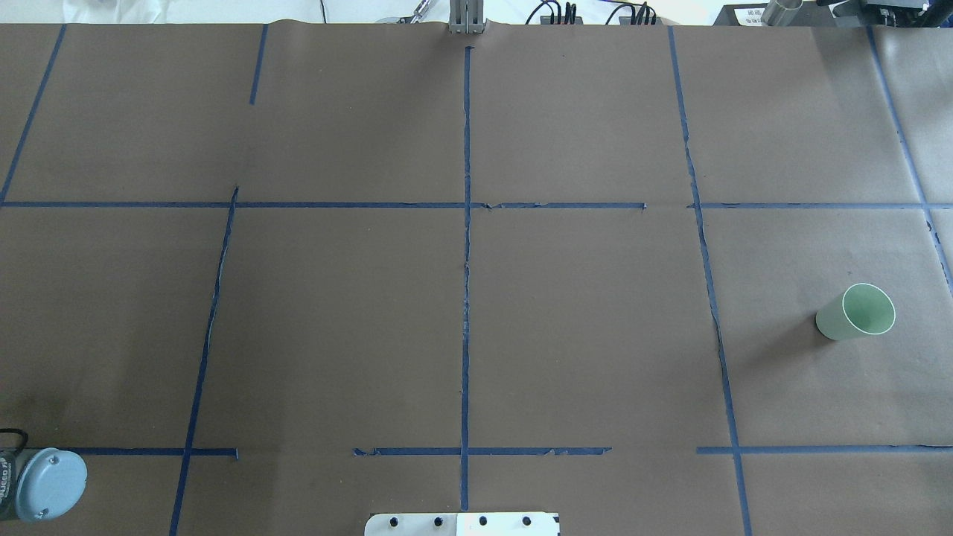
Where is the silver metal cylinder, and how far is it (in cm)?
(776, 13), 107.7 cm
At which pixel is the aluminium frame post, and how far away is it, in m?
(466, 16), 0.990 m
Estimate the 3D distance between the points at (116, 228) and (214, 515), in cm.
50.3
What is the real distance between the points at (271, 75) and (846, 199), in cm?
107.0
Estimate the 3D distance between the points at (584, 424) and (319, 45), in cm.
85.8
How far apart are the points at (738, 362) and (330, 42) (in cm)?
94.3
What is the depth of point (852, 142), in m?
0.945
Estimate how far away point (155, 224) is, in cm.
88.7
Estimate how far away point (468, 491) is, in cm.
73.6
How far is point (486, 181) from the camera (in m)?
0.918
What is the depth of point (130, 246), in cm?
86.3
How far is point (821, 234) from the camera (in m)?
0.888
